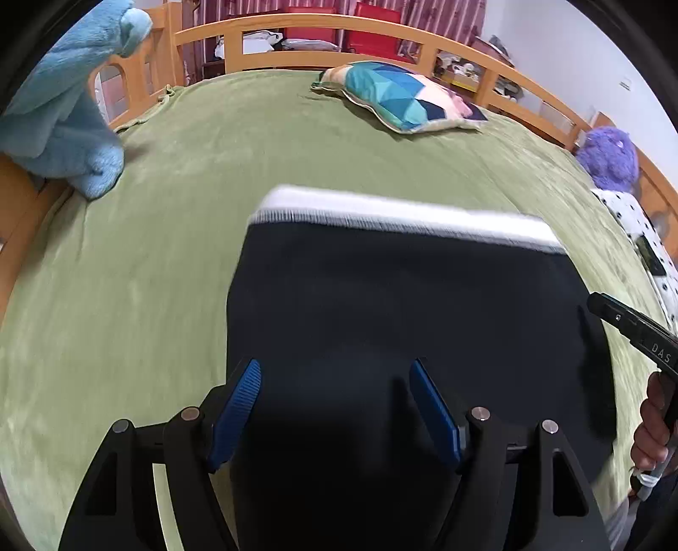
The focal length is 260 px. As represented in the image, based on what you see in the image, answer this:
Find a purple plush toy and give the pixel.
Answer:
[610, 157]

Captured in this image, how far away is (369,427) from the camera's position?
0.12m

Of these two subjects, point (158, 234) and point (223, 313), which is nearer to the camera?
point (223, 313)

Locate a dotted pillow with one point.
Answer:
(636,229)

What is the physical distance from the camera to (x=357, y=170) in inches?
12.45

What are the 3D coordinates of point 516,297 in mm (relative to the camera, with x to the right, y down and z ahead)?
(133, 2, 157)

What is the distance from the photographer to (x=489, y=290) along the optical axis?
0.16 metres

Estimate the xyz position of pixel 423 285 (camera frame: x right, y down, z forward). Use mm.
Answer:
(56, -6, 160)

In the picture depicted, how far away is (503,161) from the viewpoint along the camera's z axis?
0.44m

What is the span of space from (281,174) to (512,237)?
0.27 meters

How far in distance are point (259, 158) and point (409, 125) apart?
26.6 centimetres

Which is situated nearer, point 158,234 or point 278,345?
point 278,345

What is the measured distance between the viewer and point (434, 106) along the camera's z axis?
15.26 inches

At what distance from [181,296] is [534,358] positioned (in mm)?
273

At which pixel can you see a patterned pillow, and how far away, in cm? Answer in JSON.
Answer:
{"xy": [407, 102], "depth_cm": 37.2}

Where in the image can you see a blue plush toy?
[64, 115]

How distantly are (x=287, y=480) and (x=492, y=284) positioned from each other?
6.96 inches

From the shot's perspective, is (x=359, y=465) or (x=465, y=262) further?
(x=465, y=262)

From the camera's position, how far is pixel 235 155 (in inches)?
12.60

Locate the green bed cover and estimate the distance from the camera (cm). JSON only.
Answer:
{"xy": [127, 263], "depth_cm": 20.5}

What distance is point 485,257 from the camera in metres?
0.17

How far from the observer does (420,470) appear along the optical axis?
10.3cm

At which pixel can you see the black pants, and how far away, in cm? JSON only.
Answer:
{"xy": [403, 305], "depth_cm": 15.3}
